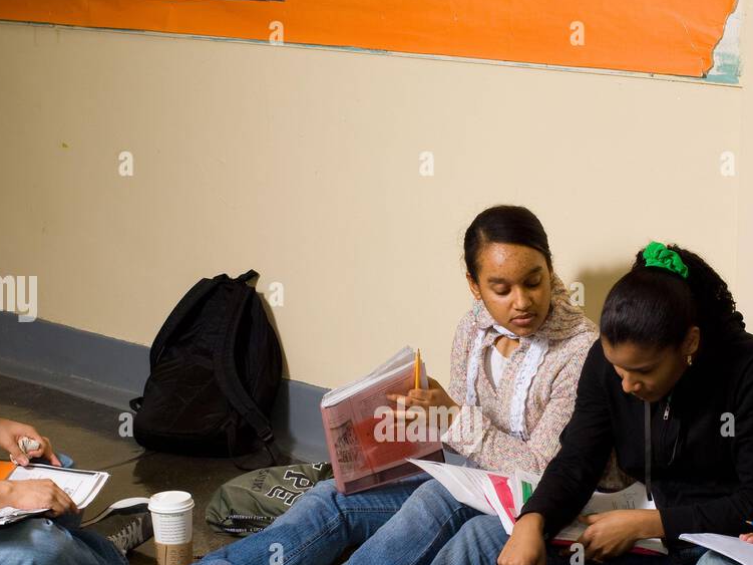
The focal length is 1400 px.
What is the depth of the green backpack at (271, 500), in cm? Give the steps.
Endpoints: (206, 523), (329, 466)
Actual span ≈ 39.7 cm
Span in the image = √((329 - 206)² + (523 - 466)²) = 136 px
Distance from the camera = focal length × actual span / span in the image = 1400 × 39.7 / 136 = 408.7 cm
